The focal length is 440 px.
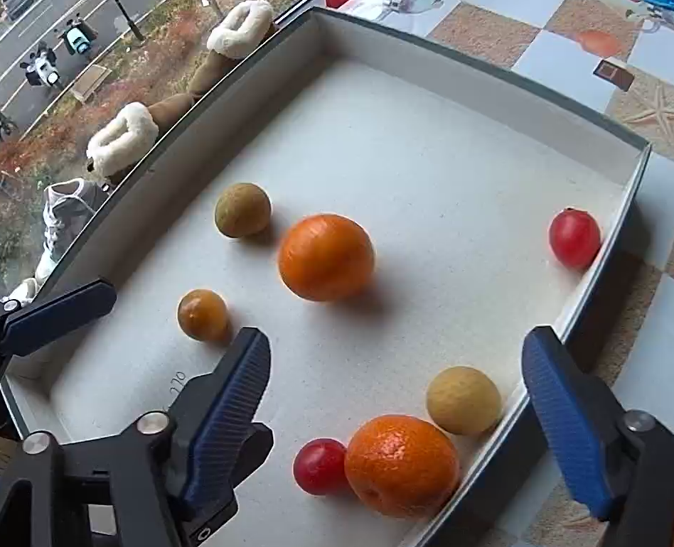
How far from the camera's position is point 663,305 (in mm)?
151

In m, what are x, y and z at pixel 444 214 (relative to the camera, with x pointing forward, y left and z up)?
(0.193, -0.049, 0.027)

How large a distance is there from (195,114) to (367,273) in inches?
5.12

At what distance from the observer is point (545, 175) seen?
0.188 m

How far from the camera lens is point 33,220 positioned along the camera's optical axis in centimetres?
124.5

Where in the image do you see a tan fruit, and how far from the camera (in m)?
[463, 401], 0.139 m

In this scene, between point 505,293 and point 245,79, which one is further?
point 245,79

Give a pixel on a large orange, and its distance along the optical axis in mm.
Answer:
(326, 258), 163 mm

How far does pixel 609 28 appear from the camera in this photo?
0.217 meters

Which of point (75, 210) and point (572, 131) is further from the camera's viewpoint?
point (75, 210)

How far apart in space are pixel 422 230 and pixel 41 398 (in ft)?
0.773

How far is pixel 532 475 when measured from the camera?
0.473 feet

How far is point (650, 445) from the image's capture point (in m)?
0.061

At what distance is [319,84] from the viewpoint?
9.61 inches

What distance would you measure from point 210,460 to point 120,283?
0.574ft

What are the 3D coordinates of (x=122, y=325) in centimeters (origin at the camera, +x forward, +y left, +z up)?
(21.1, 11.4, -3.0)

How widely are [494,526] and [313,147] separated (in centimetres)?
19.9

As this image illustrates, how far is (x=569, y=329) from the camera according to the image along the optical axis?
0.134 metres

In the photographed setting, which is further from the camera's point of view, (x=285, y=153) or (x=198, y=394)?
(x=285, y=153)
